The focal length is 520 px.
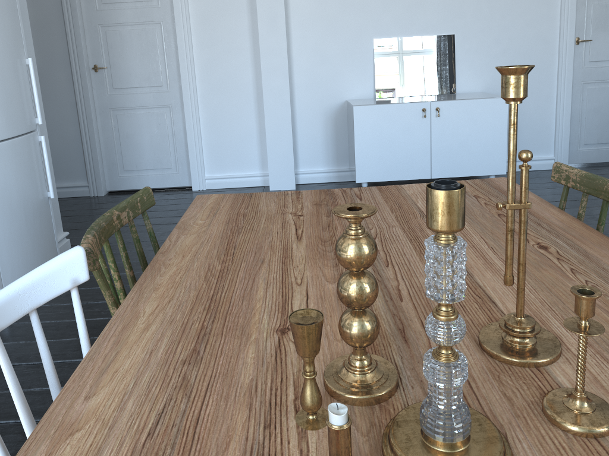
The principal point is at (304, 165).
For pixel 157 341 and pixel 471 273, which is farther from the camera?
pixel 471 273

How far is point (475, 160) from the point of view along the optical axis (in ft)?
13.6

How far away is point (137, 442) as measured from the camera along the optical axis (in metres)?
0.61

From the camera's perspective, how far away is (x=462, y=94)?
772 cm

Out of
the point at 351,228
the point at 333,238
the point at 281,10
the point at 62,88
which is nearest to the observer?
the point at 351,228

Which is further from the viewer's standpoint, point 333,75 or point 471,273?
point 333,75

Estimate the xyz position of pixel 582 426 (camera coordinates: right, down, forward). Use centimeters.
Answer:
(31, 29, 59)

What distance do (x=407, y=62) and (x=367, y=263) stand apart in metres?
4.07

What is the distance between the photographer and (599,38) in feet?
15.0

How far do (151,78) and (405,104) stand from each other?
220 centimetres

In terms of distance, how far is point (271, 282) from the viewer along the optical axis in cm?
103

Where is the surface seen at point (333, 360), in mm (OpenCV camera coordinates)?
(41, 275, 738)

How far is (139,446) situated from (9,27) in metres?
2.67

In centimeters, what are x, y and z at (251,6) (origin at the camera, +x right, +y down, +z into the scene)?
(-44, -134, 441)

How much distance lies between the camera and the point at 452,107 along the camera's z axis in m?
4.05

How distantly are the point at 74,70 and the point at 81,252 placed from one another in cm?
401

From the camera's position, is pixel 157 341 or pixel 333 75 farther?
pixel 333 75

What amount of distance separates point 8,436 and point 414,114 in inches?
128

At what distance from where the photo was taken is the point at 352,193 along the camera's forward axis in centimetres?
165

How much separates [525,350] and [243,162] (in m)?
4.05

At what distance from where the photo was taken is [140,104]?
4620 millimetres

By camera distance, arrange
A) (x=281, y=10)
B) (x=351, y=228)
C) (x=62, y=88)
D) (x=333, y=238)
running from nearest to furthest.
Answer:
(x=351, y=228) < (x=333, y=238) < (x=281, y=10) < (x=62, y=88)

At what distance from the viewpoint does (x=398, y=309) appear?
2.96 ft
